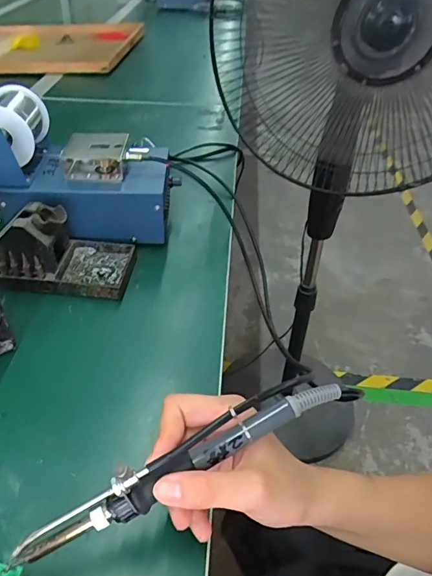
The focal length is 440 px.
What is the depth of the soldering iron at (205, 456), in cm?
24.7
